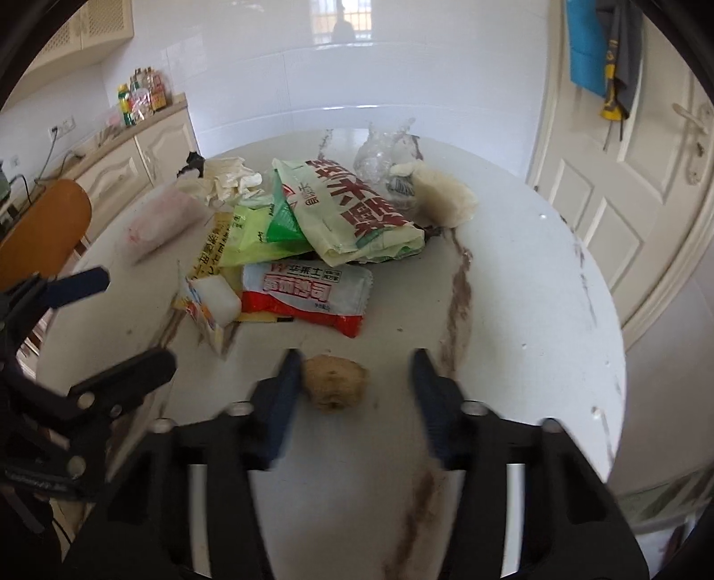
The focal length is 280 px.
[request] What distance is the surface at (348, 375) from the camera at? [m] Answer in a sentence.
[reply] The surface at (348, 375) lies at roughly 0.107m from the camera.
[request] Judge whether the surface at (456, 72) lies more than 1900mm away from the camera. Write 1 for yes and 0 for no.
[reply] 0
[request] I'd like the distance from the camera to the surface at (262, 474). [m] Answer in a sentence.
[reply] The surface at (262, 474) is at a depth of 0.093m.
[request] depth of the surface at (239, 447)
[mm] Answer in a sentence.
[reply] The surface at (239, 447) sits 62mm from the camera.
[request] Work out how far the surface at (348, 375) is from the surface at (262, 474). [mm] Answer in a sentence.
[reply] The estimated distance from the surface at (262, 474) to the surface at (348, 375) is 59mm.
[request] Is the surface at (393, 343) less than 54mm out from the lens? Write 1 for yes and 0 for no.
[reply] 0
